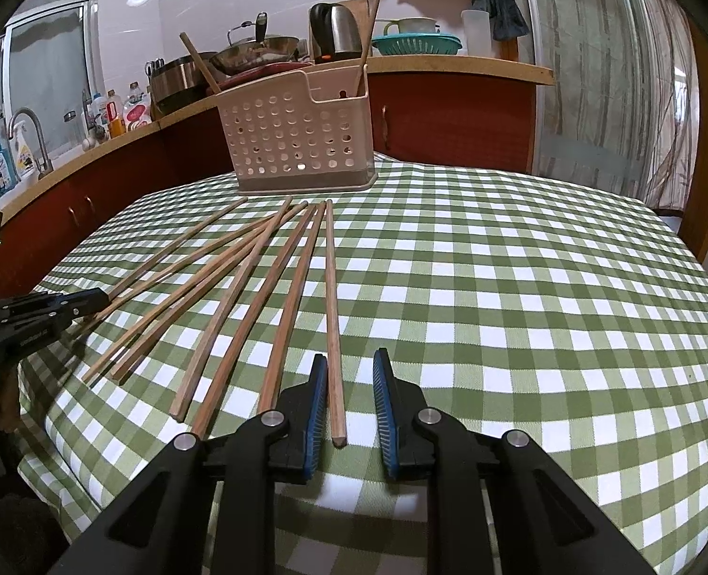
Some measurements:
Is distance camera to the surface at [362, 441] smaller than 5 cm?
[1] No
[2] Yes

1

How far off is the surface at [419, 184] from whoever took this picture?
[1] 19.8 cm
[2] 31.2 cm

2

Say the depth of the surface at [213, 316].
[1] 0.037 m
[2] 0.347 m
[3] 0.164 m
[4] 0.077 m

3

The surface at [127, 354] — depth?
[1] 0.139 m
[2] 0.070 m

1

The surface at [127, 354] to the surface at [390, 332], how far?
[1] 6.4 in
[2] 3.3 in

1

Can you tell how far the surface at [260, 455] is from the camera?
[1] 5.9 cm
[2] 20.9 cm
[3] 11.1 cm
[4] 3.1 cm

1

